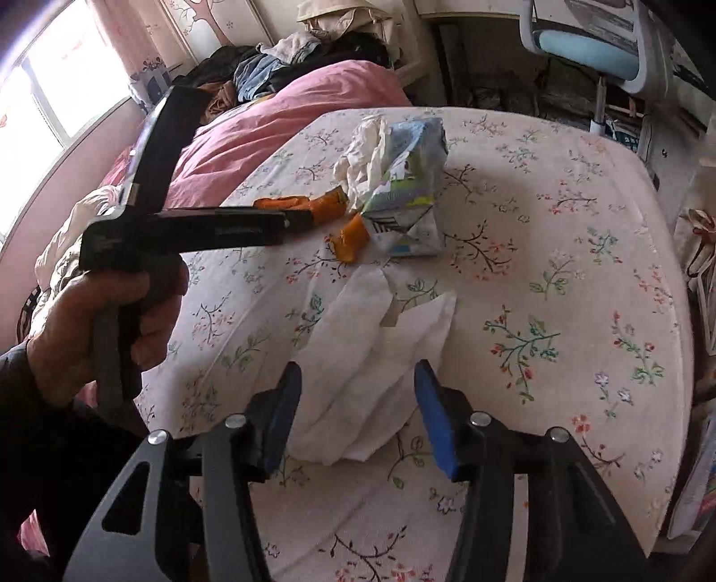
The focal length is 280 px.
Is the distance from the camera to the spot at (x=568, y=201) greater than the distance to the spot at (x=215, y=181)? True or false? False
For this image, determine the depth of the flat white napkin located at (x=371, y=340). 15.9 centimeters
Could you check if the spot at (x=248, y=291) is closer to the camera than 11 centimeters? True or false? False
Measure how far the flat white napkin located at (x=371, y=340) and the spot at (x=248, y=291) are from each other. 11.6 centimeters
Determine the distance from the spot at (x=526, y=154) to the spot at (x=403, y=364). 23.8 centimeters
